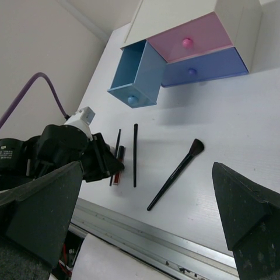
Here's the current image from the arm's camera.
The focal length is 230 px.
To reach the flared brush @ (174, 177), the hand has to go right.
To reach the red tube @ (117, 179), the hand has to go left.
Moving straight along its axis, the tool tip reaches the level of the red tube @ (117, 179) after 20 cm.
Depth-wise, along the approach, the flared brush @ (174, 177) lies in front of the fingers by 15 cm.
